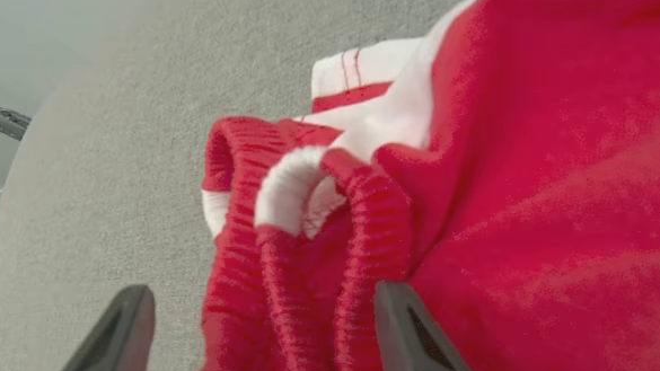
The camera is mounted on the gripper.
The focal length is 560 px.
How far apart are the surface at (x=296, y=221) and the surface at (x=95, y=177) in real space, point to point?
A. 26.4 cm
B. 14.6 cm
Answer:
A.
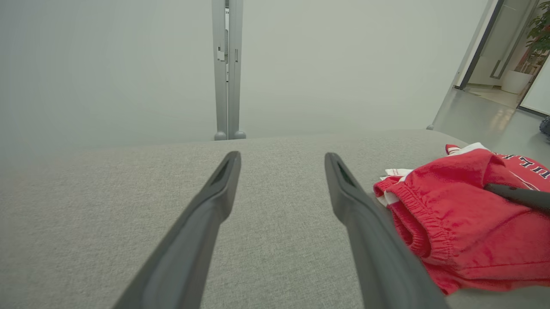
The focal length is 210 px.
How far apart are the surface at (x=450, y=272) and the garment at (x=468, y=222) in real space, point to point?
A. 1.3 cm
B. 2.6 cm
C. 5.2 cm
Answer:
C.
